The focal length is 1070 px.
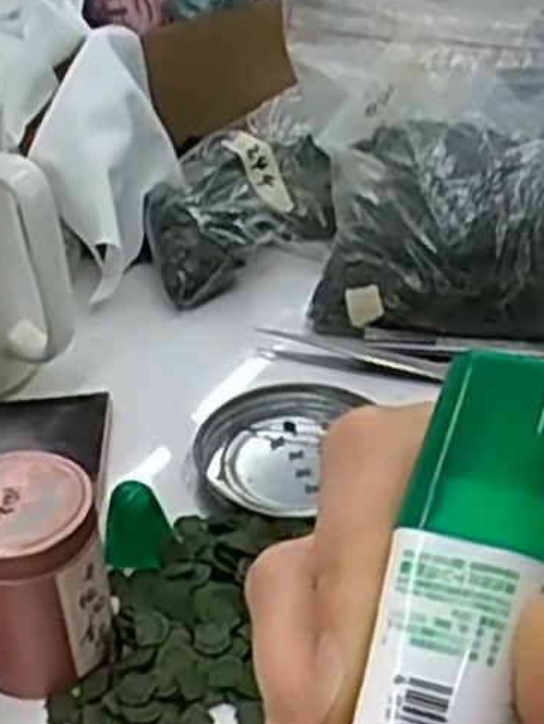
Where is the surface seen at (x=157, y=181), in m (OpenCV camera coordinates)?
(-0.057, -0.090, 0.562)

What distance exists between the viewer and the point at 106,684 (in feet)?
1.074

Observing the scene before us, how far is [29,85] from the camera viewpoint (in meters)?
0.534

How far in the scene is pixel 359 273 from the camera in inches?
18.96

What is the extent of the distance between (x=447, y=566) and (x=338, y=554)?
21mm

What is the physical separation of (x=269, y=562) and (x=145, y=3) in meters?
0.472

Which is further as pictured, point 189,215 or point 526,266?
point 189,215

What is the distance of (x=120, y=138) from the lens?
0.515 m

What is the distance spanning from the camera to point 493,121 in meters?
0.486

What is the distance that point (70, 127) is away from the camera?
1.688 ft

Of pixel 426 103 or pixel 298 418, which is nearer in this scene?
pixel 298 418

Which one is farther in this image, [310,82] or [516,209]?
[310,82]

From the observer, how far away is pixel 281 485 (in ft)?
1.355

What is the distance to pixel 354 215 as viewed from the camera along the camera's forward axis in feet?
1.606

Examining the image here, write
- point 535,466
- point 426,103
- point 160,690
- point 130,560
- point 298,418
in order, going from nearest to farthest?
point 535,466, point 160,690, point 130,560, point 298,418, point 426,103

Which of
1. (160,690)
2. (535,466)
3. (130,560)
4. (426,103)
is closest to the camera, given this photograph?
(535,466)

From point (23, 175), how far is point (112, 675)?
0.592 feet

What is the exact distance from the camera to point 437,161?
18.51 inches

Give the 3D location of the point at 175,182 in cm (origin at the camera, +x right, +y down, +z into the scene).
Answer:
(-4.7, -8.9, 55.9)

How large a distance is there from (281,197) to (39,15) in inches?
5.51

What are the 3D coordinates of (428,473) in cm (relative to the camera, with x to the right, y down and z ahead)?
(2.3, 1.6, 15.4)

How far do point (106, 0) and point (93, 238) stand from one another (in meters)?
0.157

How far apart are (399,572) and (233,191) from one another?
39.5cm
